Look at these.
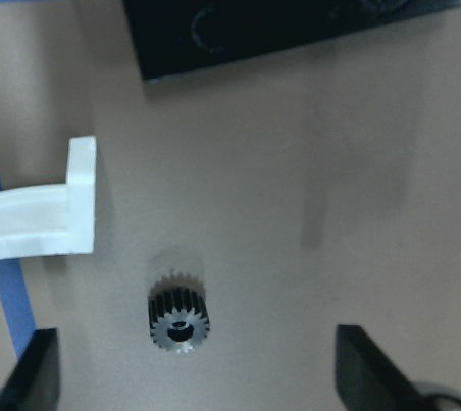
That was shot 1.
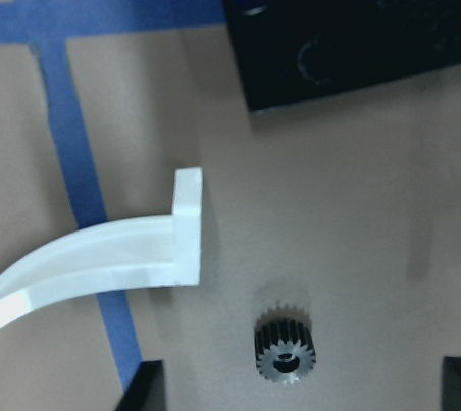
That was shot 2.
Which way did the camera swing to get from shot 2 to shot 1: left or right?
right
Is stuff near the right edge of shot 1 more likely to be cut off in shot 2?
yes
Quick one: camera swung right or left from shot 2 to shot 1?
right
